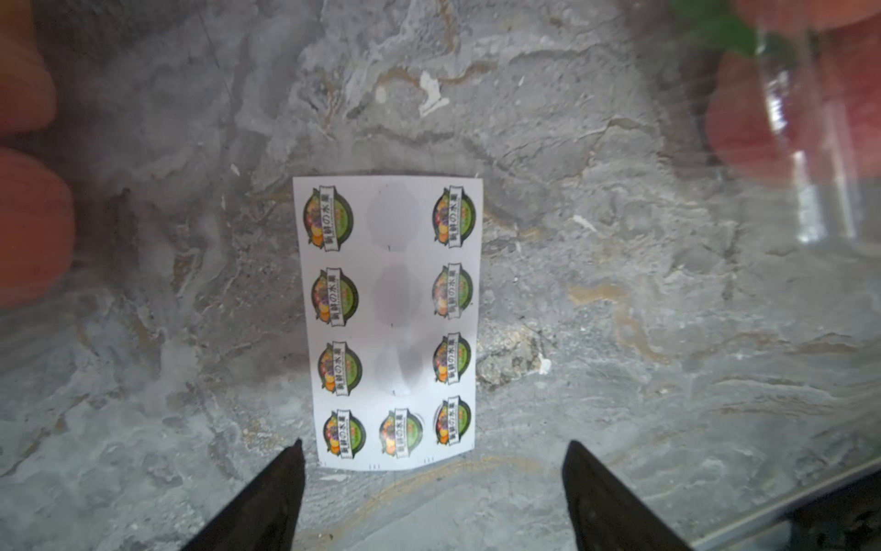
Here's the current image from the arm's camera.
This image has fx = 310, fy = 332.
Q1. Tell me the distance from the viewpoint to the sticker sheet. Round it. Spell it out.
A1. Twelve centimetres.

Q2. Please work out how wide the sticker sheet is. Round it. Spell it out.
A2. Seven centimetres.

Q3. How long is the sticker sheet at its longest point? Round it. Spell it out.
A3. Twelve centimetres.

